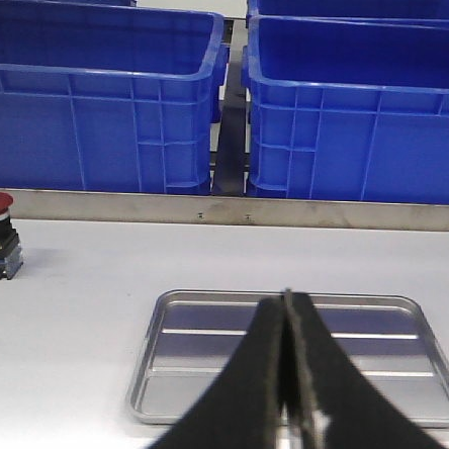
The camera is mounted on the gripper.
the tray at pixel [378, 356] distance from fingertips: 31 centimeters
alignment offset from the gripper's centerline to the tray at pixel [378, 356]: right: 8 centimeters; down: 19 centimeters
